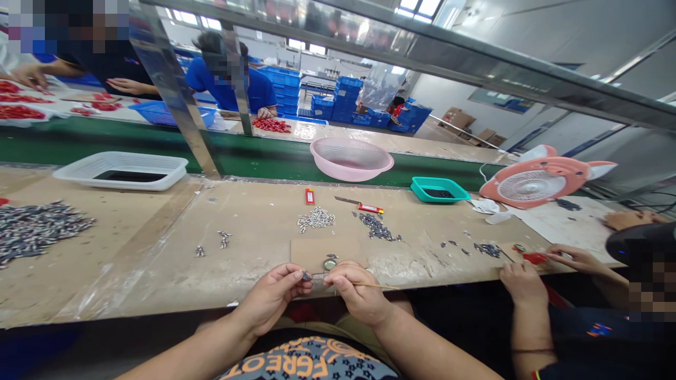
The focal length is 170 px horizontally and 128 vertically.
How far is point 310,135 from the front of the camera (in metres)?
0.954

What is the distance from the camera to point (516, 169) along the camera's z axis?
0.650 m

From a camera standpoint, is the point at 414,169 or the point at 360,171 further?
the point at 414,169

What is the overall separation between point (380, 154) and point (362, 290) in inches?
24.49

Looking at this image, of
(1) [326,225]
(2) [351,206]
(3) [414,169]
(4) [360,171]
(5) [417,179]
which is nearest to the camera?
(1) [326,225]

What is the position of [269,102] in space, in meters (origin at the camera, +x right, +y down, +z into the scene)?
(-0.423, -0.804, 1.092)

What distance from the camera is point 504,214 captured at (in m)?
0.598

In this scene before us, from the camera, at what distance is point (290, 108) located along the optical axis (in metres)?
1.755

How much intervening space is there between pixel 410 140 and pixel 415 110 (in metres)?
2.698

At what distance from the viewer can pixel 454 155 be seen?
1171 mm

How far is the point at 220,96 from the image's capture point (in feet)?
3.427

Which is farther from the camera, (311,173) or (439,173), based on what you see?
(439,173)

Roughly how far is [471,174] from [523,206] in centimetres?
33.0

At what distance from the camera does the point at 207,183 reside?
505 mm

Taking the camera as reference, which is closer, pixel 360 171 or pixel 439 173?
pixel 360 171

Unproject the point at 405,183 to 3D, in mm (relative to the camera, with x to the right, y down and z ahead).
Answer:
(314, -58, 720)

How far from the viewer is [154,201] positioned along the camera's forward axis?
431 mm

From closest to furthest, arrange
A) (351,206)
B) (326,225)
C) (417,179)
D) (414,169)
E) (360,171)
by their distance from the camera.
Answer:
(326,225), (351,206), (360,171), (417,179), (414,169)

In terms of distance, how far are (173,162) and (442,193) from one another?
0.965 meters

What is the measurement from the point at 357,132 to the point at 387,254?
3.482 ft

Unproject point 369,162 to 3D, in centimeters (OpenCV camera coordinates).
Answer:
(15.5, -17.7, 71.1)

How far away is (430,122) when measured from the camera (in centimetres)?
449.0

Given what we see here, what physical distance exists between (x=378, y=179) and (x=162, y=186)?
0.707 meters
